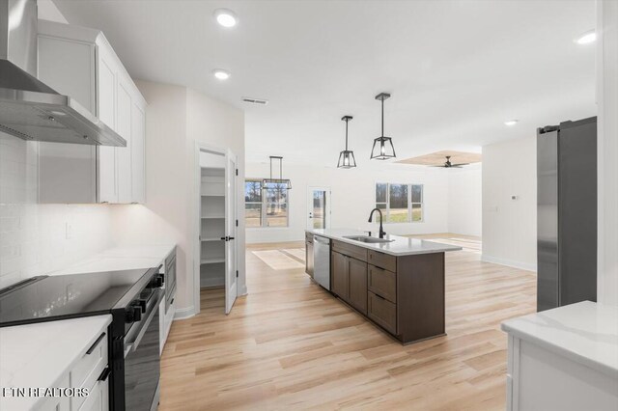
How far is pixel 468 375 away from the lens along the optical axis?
7.30 feet

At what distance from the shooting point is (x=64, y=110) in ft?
4.13

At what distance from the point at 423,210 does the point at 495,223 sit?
569 cm

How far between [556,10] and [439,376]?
9.56 feet

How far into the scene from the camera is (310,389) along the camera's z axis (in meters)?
2.05

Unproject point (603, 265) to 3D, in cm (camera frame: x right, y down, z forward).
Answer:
(125, 26, 117)

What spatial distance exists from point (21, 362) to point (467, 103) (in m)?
4.78

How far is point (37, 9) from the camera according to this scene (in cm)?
168

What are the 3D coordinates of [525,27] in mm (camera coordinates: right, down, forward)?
(1745, -1434, 2209)

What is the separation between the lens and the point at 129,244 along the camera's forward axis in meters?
3.12

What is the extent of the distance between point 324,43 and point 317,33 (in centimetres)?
17

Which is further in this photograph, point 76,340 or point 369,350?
point 369,350

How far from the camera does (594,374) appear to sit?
773 millimetres

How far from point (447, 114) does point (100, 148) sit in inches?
178

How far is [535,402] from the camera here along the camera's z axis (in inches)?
36.1

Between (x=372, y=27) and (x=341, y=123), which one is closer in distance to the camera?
(x=372, y=27)

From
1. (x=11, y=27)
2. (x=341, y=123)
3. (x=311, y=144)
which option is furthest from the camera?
(x=311, y=144)

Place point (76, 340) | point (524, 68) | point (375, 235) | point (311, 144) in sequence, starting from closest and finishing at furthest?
point (76, 340) < point (524, 68) < point (375, 235) < point (311, 144)

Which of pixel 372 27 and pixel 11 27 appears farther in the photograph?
pixel 372 27

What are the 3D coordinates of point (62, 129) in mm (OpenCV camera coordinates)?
(-1394, -428, 1551)

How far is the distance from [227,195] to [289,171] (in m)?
6.33

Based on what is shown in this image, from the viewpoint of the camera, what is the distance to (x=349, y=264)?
3551mm

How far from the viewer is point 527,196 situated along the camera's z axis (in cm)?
562
